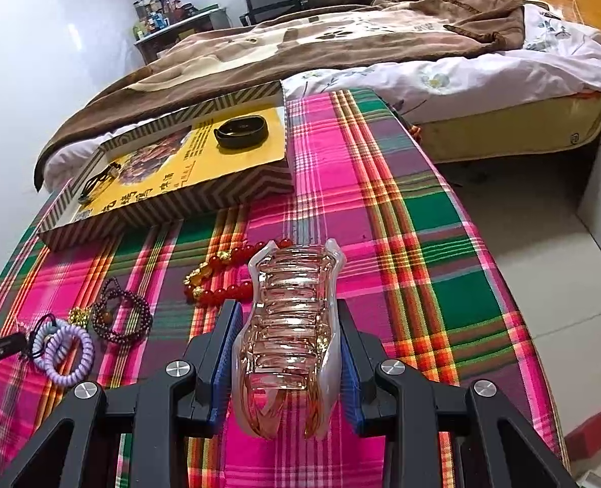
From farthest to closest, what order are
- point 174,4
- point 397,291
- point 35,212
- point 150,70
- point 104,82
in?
point 174,4, point 104,82, point 35,212, point 150,70, point 397,291

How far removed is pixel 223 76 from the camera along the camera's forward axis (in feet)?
2.656

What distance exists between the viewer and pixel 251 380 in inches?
3.40

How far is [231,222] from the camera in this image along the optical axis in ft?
0.866

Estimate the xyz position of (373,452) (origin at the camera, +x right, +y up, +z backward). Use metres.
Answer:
(0.037, -0.101, -0.123)

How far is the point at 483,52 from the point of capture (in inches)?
23.71

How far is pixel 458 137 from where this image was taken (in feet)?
2.072

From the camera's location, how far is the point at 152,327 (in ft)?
0.666

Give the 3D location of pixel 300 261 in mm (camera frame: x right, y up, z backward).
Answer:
(0, -7, -117)

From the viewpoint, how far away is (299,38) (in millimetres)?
1043

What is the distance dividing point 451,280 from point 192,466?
0.610 ft

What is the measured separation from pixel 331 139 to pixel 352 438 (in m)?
0.283

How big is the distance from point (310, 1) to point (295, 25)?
0.885m

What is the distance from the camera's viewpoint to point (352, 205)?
0.804 feet

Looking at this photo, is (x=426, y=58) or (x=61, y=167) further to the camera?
(x=61, y=167)

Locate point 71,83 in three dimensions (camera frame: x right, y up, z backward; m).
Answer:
(-1.416, 0.990, -1.358)

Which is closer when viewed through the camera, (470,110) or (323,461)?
(323,461)

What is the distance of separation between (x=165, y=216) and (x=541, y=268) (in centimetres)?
88.8

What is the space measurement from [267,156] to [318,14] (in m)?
1.775

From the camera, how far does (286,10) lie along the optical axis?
209.7 cm

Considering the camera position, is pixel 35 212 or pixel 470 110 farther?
pixel 35 212

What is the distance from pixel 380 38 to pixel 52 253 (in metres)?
1.020

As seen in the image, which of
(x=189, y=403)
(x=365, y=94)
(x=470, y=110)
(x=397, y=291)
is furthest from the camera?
(x=470, y=110)
